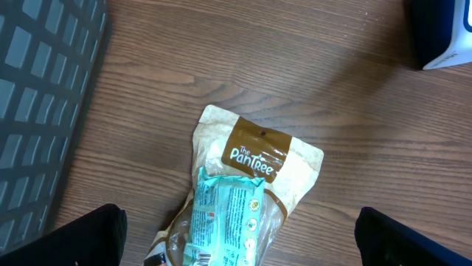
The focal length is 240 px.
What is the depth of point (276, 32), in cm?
32.1
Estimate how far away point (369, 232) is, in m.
0.09
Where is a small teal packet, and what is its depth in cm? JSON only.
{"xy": [222, 242], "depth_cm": 24.6}
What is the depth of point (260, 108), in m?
0.31
